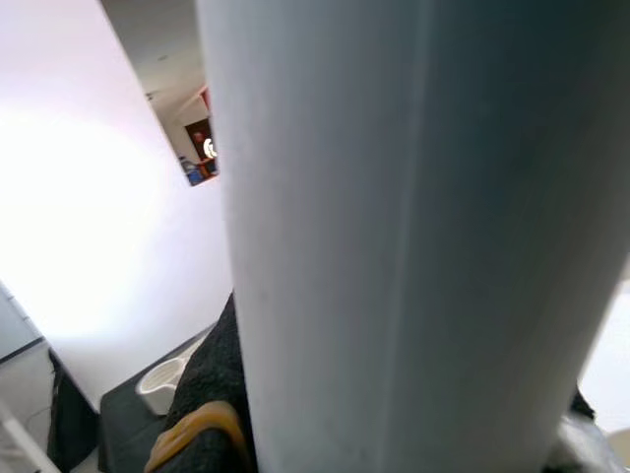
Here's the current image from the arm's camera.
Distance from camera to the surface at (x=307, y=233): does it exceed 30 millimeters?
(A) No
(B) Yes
B
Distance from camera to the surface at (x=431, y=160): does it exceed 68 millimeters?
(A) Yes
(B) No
B
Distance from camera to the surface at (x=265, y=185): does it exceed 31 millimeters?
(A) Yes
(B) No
A
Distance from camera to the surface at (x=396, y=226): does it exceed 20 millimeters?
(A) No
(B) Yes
B
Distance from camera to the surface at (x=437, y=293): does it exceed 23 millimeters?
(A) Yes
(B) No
A
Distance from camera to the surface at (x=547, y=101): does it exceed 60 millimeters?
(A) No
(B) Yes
A
